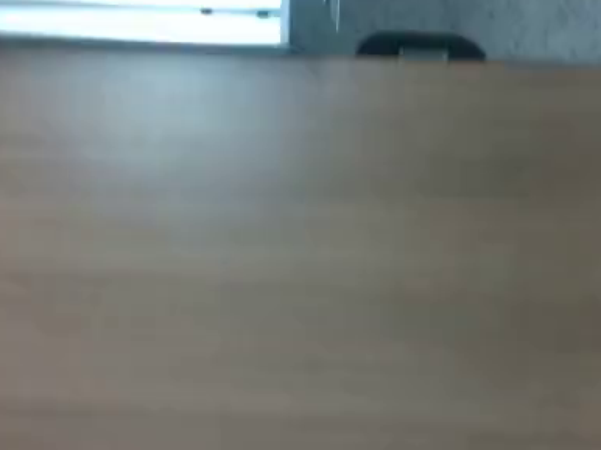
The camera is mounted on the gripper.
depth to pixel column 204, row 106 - 56.3 centimetres
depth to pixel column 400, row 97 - 55.4 centimetres
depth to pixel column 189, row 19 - 50.2 centimetres
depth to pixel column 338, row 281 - 56.8 centimetres
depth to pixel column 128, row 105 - 56.6 centimetres
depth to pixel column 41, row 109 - 57.1 centimetres
